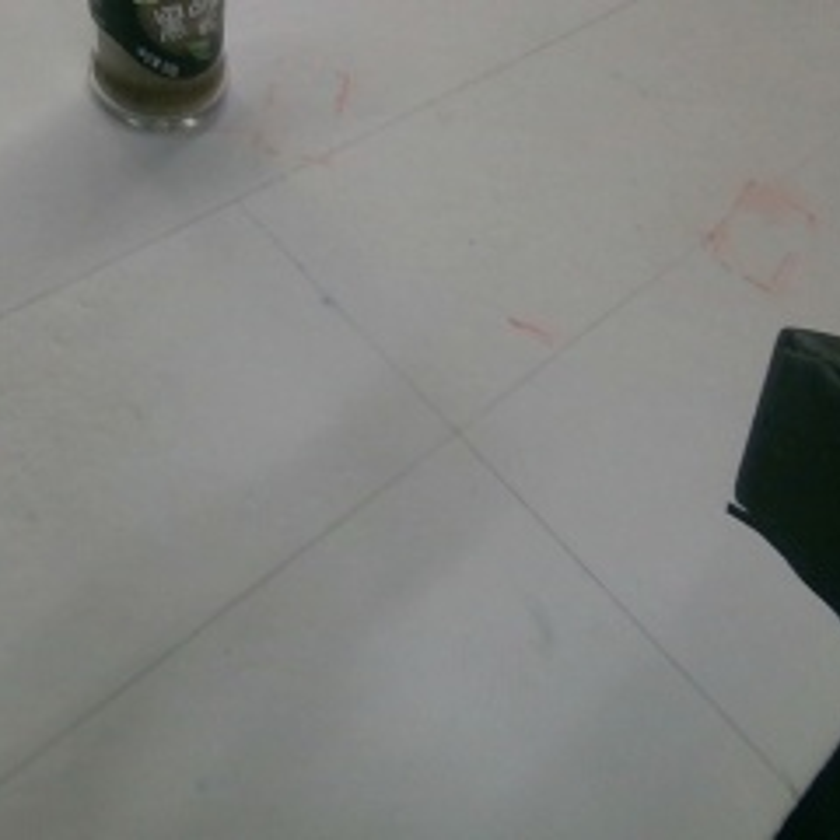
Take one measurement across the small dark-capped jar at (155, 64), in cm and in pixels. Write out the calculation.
True span ≈ 3.8 cm
Edge pixels: (92, 64), (225, 64)
Span in pixels = 225 - 92 = 133 px
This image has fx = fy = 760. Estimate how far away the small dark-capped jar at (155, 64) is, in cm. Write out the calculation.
Depth = focal length × true span / span in pixels = 760 × 3.8 / 133 = 21.7 cm
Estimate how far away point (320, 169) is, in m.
0.227
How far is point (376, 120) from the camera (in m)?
0.241
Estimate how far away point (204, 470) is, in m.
0.176
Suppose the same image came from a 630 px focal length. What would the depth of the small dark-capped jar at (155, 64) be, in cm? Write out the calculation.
Depth = focal length × true span / span in pixels = 630 × 3.8 / 133 = 18.0 cm
